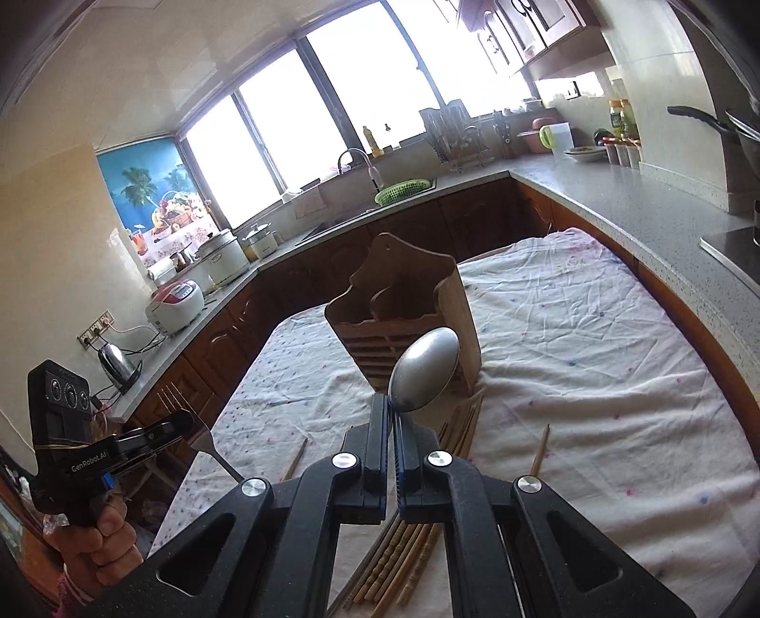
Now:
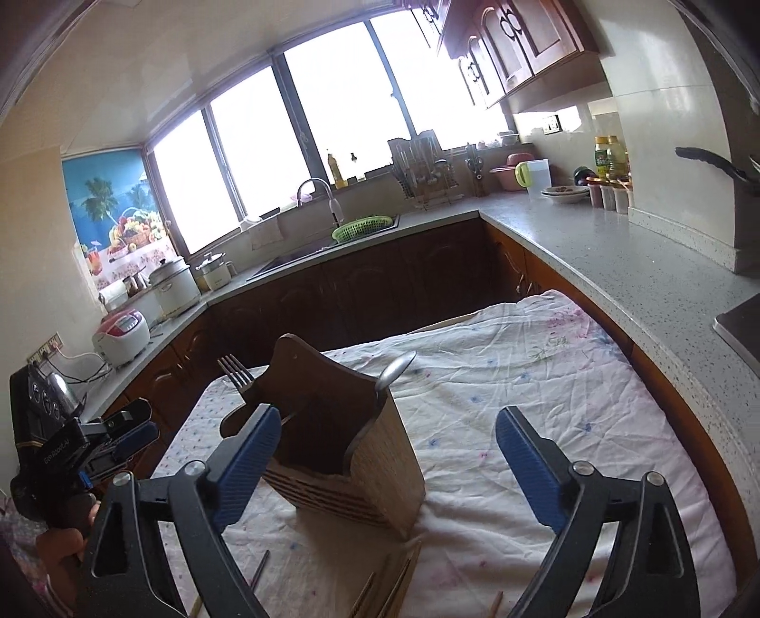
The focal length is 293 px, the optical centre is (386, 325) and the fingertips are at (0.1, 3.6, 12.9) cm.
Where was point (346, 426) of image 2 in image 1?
[426, 294]
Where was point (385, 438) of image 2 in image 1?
[456, 295]
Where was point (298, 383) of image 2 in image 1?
[390, 268]
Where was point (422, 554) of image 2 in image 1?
[484, 403]
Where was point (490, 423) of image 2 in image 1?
[526, 314]
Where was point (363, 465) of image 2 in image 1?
[444, 302]
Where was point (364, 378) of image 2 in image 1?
[438, 255]
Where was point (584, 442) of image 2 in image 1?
[599, 323]
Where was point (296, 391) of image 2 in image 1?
[389, 275]
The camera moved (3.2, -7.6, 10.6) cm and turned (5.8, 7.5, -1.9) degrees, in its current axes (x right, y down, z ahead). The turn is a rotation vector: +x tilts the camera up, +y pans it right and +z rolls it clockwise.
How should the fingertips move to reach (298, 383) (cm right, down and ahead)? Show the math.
Match in image 1: (390, 268)
Lens distortion: small
Without the rotation = (390, 268) rotated by (-5.8, -7.5, 1.9) degrees = (353, 298)
Disparity in y = 298 - 383 = -85 px
Pixels from centre = 298 - 325 = -27 px
Depth = (focal length * move down - pixels from centre * move ahead) / disparity = (293 * (-7.6) - (-27) * 10.6) / (-85) = (-2226.8 - (-286.2)) / (-85) = -1940.6 / (-85) = 22.8 cm
Right of the camera ~ -7.2 cm
Down from the camera ~ 4.8 cm
Offset = (right, down, depth) - fingertips = (-7.2, 4.8, 22.8) - (0.1, 3.6, 12.9) = (-7.3, 1.2, 9.9) cm
Between the fingers? no
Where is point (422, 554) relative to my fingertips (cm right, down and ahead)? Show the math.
Match in image 1: (484, 403)
Lens distortion: too large to triangulate
Depth by eye ~ 19.0 cm
Right of the camera ~ 3.1 cm
Down from the camera ~ 19.4 cm
Offset = (right, down, depth) - fingertips = (3.1, 19.4, 19.0) - (0.1, 3.6, 12.9) = (3.0, 15.8, 6.1) cm
Between the fingers? no
